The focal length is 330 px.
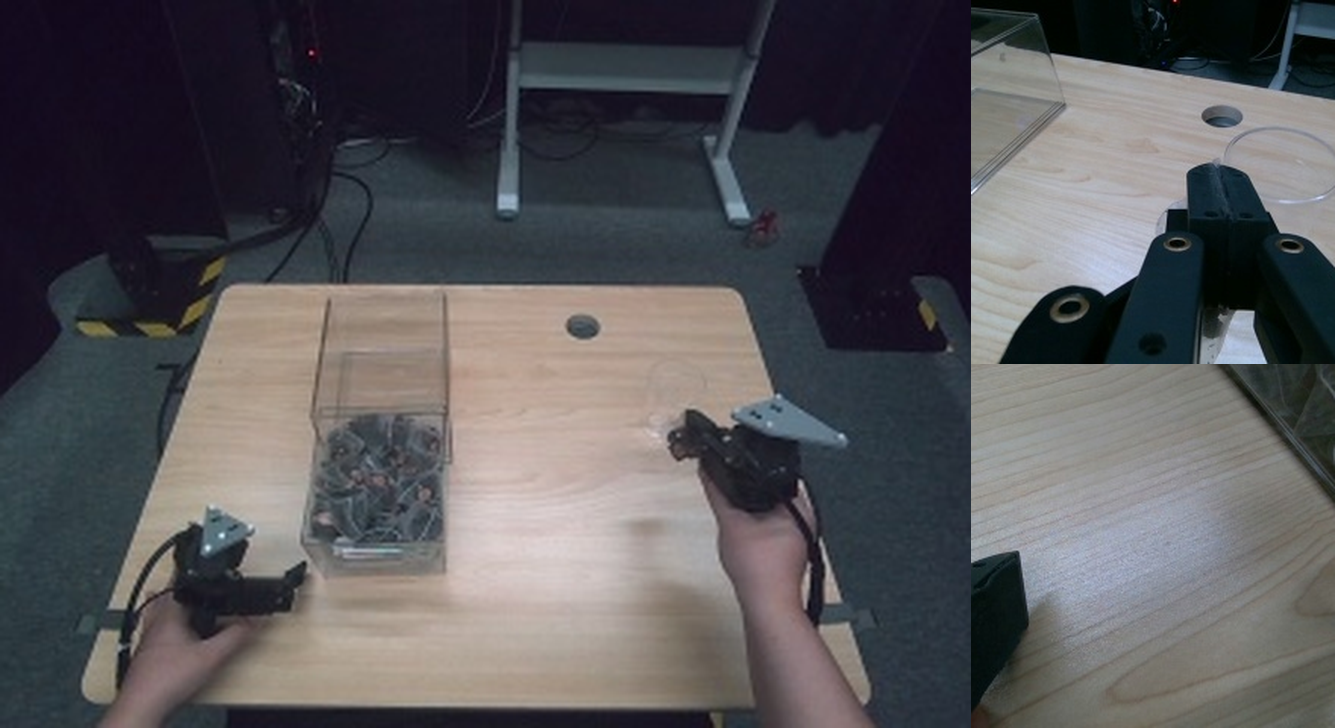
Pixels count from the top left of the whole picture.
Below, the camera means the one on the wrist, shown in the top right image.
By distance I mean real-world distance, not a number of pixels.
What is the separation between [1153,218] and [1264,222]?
215 mm

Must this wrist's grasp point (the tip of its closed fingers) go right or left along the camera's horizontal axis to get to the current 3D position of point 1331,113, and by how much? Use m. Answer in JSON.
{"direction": "right", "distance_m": 0.197}

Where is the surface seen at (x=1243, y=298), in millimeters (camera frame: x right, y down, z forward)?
(23, 29, 81)

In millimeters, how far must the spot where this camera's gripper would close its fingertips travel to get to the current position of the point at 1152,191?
205

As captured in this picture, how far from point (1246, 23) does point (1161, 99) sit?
1.29 meters

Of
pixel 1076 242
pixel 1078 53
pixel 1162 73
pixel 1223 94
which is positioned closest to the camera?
pixel 1076 242

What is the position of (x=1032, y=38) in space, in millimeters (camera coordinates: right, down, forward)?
(-126, -151, 361)

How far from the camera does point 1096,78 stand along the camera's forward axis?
49.5cm

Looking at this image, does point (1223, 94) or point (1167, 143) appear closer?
point (1167, 143)

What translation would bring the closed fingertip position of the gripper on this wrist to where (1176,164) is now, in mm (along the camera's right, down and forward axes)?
(4, -24, 228)

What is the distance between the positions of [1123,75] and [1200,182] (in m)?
0.42

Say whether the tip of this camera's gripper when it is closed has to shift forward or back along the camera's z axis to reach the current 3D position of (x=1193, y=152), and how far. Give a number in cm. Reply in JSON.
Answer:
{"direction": "forward", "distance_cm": 24.0}

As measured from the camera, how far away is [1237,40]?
1.58m

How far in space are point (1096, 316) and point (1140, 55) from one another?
179.9cm

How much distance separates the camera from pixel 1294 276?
61 mm

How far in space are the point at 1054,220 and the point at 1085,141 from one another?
0.373ft

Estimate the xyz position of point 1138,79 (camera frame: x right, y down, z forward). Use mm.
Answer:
(-20, -148, 481)

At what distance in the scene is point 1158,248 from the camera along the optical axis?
0.239 ft

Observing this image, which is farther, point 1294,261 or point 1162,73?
point 1162,73

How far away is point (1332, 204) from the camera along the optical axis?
28.2 cm

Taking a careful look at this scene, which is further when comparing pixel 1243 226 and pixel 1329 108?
pixel 1329 108

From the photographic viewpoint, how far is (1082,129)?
1.311ft

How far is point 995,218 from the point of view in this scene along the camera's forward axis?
1.010 feet

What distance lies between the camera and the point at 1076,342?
0.171 feet

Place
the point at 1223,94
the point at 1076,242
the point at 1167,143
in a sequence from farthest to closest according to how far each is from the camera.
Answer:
the point at 1223,94 → the point at 1167,143 → the point at 1076,242

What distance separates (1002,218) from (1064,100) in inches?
7.33

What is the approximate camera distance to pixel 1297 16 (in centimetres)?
151.4
